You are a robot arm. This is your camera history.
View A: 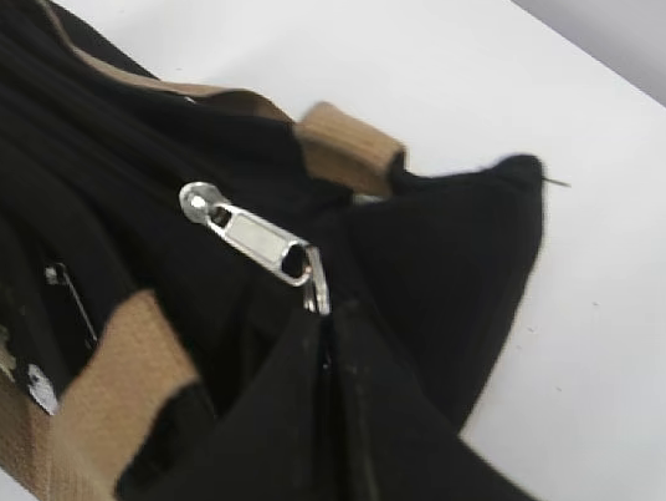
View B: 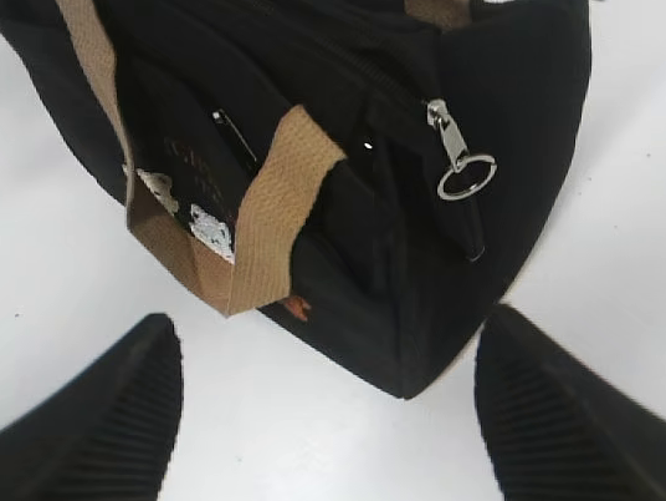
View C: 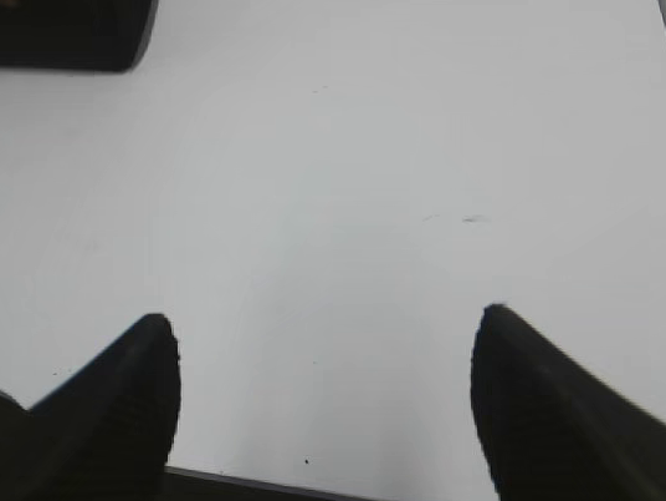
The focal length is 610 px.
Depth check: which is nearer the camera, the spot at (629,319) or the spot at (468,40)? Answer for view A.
the spot at (629,319)
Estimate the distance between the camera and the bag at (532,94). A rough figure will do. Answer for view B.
Approximately 22 cm.
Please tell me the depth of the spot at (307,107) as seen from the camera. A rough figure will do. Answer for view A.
Roughly 36 cm.
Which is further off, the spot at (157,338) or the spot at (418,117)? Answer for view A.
The spot at (418,117).
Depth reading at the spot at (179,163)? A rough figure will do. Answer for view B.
Its depth is about 30 cm.
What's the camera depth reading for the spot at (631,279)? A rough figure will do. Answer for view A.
The depth is 31 cm.
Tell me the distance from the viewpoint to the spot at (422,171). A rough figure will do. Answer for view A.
Depth: 34 cm.
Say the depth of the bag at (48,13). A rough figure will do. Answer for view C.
Somewhere near 39 cm.
